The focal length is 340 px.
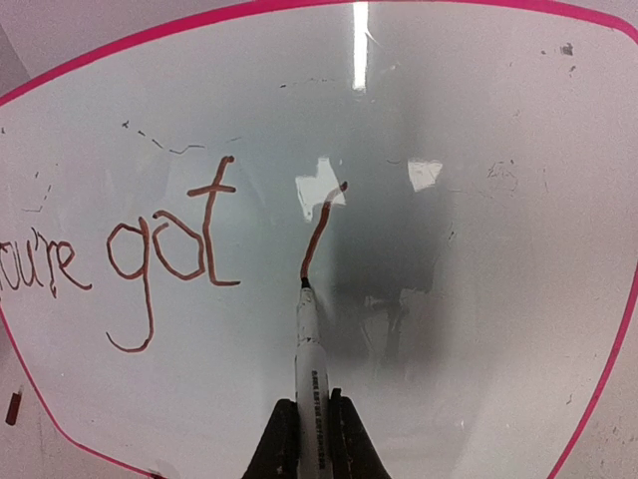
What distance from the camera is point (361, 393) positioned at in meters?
0.153

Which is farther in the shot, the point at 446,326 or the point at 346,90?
the point at 446,326

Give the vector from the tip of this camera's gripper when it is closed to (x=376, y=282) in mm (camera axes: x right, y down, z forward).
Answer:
(23, -34, 40)

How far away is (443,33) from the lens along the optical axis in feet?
0.331

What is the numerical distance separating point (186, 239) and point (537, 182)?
0.146 m

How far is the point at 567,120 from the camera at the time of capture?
101mm

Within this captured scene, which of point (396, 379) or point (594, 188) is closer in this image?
point (594, 188)

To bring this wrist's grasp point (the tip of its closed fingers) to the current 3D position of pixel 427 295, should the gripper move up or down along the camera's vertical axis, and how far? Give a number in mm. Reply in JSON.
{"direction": "up", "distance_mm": 29}

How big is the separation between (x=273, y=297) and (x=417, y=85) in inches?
4.02

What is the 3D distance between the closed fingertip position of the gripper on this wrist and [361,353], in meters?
0.055

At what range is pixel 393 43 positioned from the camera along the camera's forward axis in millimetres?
105

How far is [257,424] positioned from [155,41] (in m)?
0.198

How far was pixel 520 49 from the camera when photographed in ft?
0.316

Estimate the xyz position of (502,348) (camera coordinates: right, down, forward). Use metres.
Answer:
(0.086, 0.049, 0.134)

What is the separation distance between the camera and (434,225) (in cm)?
12.3

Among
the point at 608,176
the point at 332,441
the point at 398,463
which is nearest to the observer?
the point at 332,441

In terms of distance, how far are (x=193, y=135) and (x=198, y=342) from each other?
99mm

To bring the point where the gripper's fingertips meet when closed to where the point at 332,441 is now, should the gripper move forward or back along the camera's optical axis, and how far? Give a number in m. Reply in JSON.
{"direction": "back", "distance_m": 0.026}

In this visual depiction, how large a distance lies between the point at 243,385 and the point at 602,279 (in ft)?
0.598

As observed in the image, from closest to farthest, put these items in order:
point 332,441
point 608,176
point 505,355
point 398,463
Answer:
point 332,441, point 608,176, point 505,355, point 398,463

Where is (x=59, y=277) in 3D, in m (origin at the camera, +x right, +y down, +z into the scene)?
(-0.154, 0.023, 0.169)

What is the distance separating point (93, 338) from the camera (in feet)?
0.584

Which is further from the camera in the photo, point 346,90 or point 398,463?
point 398,463

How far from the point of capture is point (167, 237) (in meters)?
0.145

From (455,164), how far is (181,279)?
4.96 inches

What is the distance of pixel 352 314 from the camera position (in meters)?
0.141

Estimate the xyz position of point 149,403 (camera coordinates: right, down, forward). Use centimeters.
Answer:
(-10.5, 10.5, 18.6)
